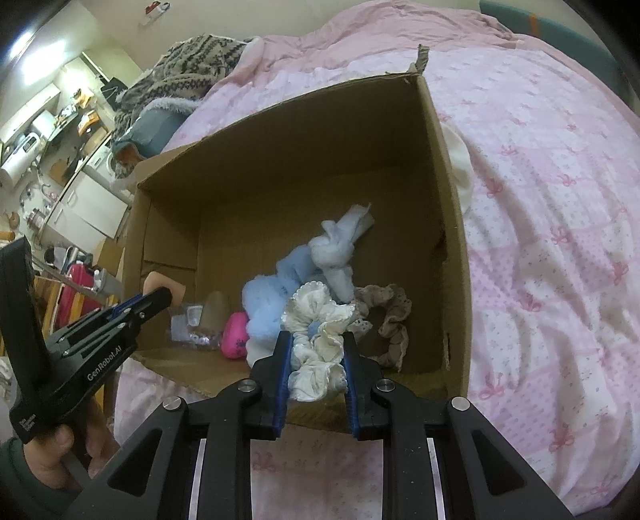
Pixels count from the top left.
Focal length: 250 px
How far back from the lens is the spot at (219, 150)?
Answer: about 17.0 centimetres
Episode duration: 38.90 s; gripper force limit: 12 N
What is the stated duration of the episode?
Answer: The stated duration of the episode is 38.90 s.
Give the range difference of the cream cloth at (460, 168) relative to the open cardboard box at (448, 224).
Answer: about 10.7 centimetres
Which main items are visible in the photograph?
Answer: The photograph shows an open cardboard box holding scrunchies and other small items, a pink patterned bedspread, black gripper jaws, and part of a hand holding a black device.
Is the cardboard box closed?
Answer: No, the cardboard box is open.
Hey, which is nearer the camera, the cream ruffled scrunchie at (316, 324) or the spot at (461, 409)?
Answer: the spot at (461, 409)
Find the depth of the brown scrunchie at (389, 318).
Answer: about 17.1 centimetres
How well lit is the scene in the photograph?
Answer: The scene is adequately lit, with the contents of the box clearly visible and some soft shadow inside it.
